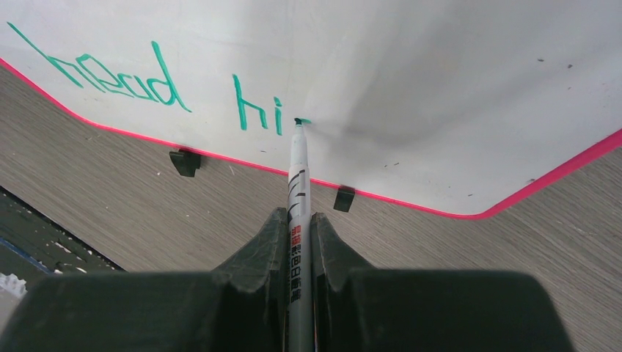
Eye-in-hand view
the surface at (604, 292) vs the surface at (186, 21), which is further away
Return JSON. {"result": "surface at (604, 292)"}
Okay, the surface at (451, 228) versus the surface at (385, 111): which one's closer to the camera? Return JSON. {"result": "surface at (385, 111)"}
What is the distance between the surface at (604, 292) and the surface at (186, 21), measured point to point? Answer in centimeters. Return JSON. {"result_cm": 36.6}
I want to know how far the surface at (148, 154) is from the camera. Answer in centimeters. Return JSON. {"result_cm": 30.6}
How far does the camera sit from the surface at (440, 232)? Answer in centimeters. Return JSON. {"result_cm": 27.6}
